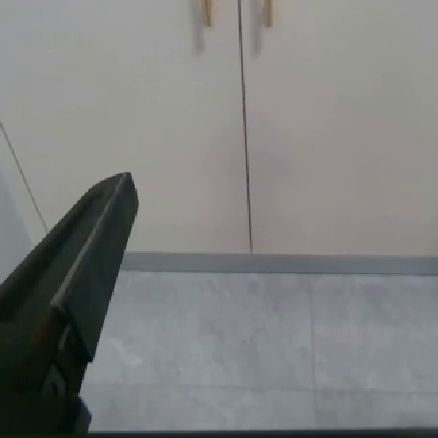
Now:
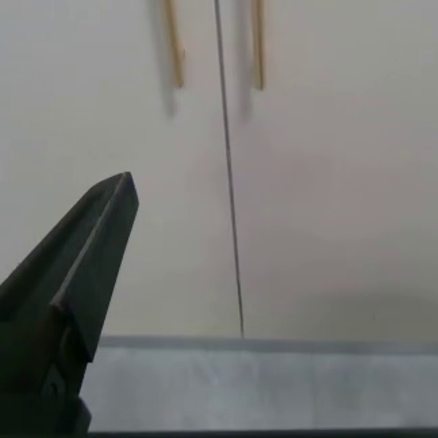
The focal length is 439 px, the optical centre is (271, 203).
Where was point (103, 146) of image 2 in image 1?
[148, 75]
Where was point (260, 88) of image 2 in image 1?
[269, 25]
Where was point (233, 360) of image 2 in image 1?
[242, 279]
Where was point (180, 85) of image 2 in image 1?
[208, 25]
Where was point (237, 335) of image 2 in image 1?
[247, 251]
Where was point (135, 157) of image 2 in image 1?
[172, 84]
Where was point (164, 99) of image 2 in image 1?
[196, 36]
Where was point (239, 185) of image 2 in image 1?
[251, 108]
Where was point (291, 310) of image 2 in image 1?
[291, 224]
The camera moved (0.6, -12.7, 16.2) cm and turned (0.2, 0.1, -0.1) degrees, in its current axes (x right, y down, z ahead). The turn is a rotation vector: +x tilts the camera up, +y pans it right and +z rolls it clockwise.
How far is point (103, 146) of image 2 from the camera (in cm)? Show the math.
Match in image 1: (148, 75)
Lens distortion: small
Corrected for the turn = (148, 75) rotated by (-0.2, -0.1, 0.1) degrees = (148, 76)
Disparity in y = 76 - 146 = -70 px
Pixels from centre = 76 - 203 = -127 px
Depth = (focal length * move down - pixels from centre * move ahead) / disparity = (439 * (-12.7) - (-127) * 16.2) / (-70) = (-5575.3 - (-2057.4)) / (-70) = -3517.9 / (-70) = 50.3 cm
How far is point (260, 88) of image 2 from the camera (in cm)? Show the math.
Match in image 1: (269, 25)
Lens distortion: small
Corrected for the turn = (269, 25) rotated by (-0.2, -0.1, 0.1) degrees = (269, 27)
Disparity in y = 27 - 88 = -61 px
Pixels from centre = 27 - 203 = -176 px
Depth = (focal length * move down - pixels from centre * move ahead) / disparity = (439 * (-12.7) - (-176) * 16.2) / (-61) = (-5575.3 - (-2851.2)) / (-61) = -2724.1 / (-61) = 44.7 cm
